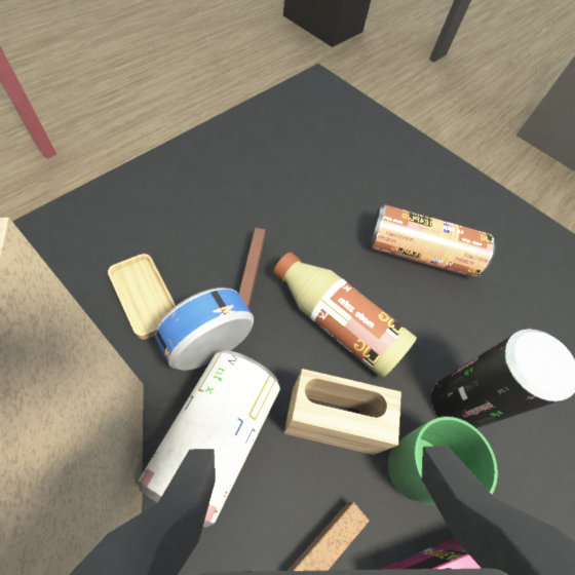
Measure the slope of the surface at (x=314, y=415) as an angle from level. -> About 0°.
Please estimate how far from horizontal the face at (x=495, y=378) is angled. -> About 90°.
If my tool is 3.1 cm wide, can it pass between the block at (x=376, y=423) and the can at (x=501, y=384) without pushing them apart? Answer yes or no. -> Yes.
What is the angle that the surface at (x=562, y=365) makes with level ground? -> About 0°.
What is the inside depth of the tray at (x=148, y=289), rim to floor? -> About 0.8 cm.
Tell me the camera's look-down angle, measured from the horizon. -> About 60°.
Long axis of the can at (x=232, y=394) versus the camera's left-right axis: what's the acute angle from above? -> About 65°.
